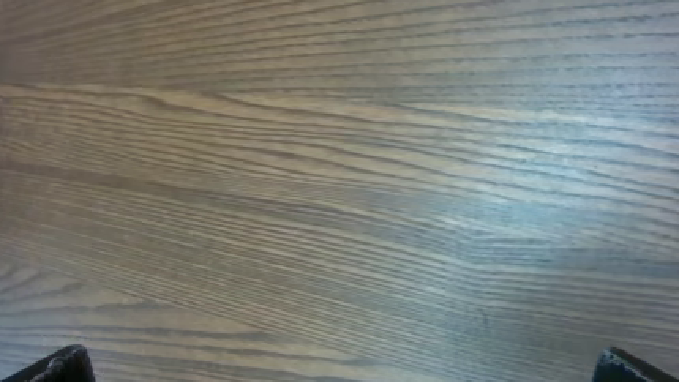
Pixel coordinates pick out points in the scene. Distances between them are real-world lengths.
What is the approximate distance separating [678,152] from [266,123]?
0.820 feet

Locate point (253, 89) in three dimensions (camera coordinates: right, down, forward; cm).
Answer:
(-6.2, -7.3, 36.8)

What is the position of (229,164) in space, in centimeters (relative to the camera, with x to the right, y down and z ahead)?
(-8.0, -1.9, 37.2)

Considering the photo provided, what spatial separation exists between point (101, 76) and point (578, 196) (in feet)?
1.234

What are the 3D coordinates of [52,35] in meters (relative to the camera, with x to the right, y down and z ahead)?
(-0.257, -0.140, 0.455)

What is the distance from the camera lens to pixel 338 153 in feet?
1.114

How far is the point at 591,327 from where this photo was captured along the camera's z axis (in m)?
0.276

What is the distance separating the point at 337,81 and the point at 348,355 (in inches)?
7.09

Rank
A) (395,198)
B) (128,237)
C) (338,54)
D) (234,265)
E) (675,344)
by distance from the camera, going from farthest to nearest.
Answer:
(128,237) → (234,265) → (338,54) → (395,198) → (675,344)

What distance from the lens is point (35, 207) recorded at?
45.0cm

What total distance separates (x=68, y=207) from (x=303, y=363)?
24.8cm

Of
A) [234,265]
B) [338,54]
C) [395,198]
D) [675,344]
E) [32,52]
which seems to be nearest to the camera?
[675,344]

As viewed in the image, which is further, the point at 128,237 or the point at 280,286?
the point at 128,237

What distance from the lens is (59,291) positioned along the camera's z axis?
43.3cm

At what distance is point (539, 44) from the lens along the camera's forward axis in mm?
295

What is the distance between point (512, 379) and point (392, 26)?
227 millimetres

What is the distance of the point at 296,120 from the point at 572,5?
18.4cm

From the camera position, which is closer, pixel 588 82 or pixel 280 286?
pixel 588 82

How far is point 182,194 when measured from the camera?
38.8 centimetres

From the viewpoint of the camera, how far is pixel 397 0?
1.082ft

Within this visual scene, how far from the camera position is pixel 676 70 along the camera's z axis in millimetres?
267

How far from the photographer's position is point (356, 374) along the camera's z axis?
1.069 feet
